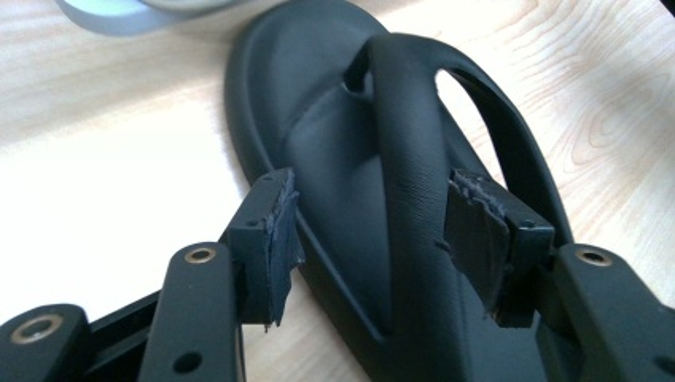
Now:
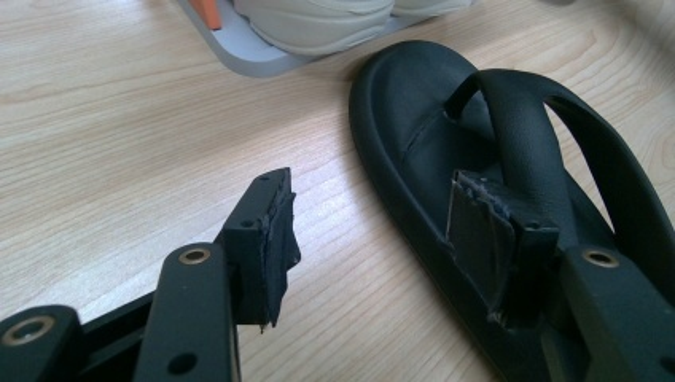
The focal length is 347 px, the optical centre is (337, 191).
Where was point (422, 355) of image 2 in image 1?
[291, 361]
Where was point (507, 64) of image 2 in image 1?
[434, 27]
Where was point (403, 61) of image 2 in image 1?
[297, 20]
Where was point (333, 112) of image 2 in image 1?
[212, 81]
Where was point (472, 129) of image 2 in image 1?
[373, 103]
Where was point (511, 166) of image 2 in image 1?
[388, 152]
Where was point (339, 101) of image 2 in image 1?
[221, 67]
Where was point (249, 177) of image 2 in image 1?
[91, 161]
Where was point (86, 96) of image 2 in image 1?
out of view
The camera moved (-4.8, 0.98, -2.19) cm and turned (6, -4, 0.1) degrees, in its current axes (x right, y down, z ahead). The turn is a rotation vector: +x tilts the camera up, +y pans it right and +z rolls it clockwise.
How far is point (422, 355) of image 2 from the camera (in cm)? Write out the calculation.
Match in image 1: (291, 361)
Lens distortion: small
With the camera's turn undone = (291, 361) rotated by (-6, 4, -0.1) degrees = (314, 407)
Parallax in x = 314 - 422 = -108 px
Pixels from centre = 314 - 337 = -23 px
Depth = (focal length * move right - pixels from centre * move ahead) / parallax = (347 * (-4.8) - (-23) * (-2.19)) / (-108) = (-1665.6 - 50.37) / (-108) = -1715.97 / (-108) = 15.9 cm
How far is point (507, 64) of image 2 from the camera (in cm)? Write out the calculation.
Match in image 1: (434, 27)
Lens distortion: small
With the camera's turn undone = (434, 27) rotated by (-6, 4, -0.1) degrees = (456, 66)
Parallax in x = 456 - 507 = -51 px
Pixels from centre = 456 - 337 = 119 px
Depth = (focal length * move right - pixels from centre * move ahead) / parallax = (347 * (-4.8) - 119 * (-2.19)) / (-51) = (-1665.6 - (-260.61)) / (-51) = -1404.99 / (-51) = 27.5 cm
